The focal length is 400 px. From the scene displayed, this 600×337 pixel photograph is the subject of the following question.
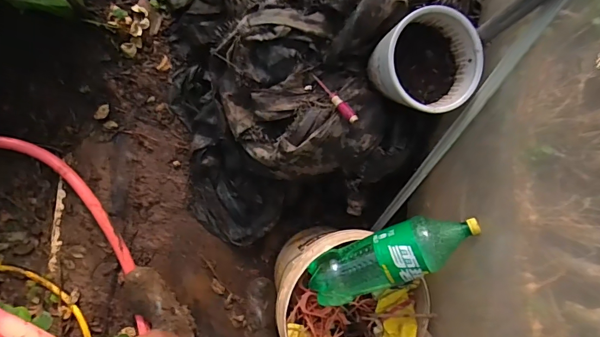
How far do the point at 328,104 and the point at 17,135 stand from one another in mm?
788

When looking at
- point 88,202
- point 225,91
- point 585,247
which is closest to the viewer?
point 225,91

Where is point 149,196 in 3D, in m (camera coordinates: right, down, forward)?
(-0.407, 0.075, 1.078)

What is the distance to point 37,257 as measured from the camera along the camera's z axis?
1028 mm

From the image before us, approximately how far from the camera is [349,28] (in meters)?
0.78

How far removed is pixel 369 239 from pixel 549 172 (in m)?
0.87

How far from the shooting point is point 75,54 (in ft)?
3.28

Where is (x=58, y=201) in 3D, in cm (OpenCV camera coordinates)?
(-63.0, 8.7, 104.2)

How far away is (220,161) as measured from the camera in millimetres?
1076

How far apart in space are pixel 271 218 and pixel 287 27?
0.49m

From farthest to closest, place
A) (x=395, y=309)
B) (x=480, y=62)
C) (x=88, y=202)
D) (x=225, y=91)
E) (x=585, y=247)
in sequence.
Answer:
(x=585, y=247) → (x=88, y=202) → (x=225, y=91) → (x=395, y=309) → (x=480, y=62)

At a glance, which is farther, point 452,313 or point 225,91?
point 225,91

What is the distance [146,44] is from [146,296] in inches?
26.45

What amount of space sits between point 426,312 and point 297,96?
0.53m

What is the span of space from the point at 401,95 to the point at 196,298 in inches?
29.81

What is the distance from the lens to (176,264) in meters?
1.08

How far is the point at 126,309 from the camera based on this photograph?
1040 mm

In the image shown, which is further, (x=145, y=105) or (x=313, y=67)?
(x=145, y=105)

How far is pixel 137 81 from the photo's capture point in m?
1.08

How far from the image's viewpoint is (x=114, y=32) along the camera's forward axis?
104.4 centimetres

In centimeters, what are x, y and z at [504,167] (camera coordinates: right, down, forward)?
(51.5, -0.3, 100.6)

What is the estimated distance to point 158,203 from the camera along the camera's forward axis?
3.555 feet

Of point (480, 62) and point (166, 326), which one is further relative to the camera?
point (166, 326)
